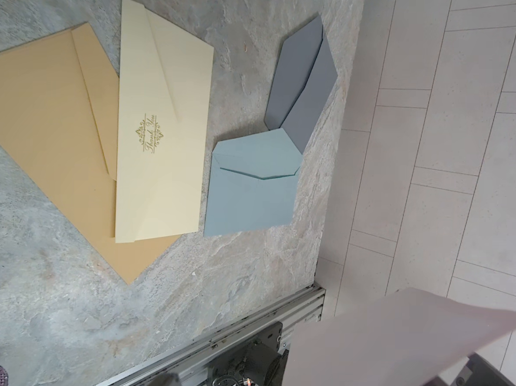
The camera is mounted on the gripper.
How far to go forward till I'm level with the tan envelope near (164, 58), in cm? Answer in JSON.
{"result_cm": 28.7}
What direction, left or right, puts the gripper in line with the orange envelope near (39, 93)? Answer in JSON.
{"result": "left"}
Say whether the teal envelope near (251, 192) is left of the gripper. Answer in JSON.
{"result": true}
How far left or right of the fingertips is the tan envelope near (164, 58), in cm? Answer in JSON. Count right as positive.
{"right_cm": -14.3}
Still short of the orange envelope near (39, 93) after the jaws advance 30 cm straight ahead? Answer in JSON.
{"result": false}
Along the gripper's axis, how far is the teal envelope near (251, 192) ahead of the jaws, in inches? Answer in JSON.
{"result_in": 14.9}
